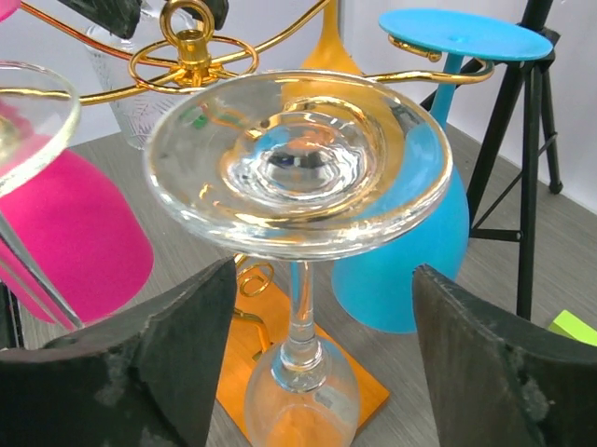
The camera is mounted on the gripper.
(1) Which object has the greater depth, the point at column 156, row 180 or the point at column 62, row 265?
Solution: The point at column 62, row 265.
(2) Which object has the greater depth, the point at column 445, row 332 or the point at column 497, row 209?
Solution: The point at column 497, row 209.
(3) Which object has the greater depth, the point at column 559, row 82 or the point at column 140, row 422?
Solution: The point at column 559, row 82.
(4) what depth is the point at column 503, row 129 at
Solution: Approximately 15.3 in.
